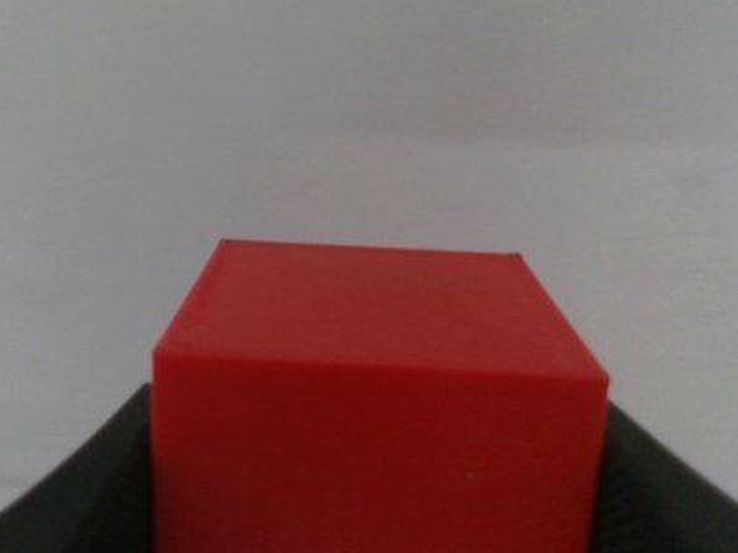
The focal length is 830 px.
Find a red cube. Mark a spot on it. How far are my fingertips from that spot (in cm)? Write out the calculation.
Where the fingertips would meet: pixel (355, 455), depth ≈ 11.9 cm
Red cube: pixel (379, 376), depth ≈ 9.7 cm
Forward = object depth - fingertip depth = 9.7 - 11.9 = -2.2 cm
Right of the fingertips ≈ 0.1 cm
Down from the fingertips ≈ -1.5 cm
Total distance = √(forward² + right² + down²) = √((-2.2)² + 0.1² + (-1.5)²) = 2.7 cm
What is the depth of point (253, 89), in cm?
20.7
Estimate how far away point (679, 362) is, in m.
0.212
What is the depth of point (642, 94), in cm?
20.2
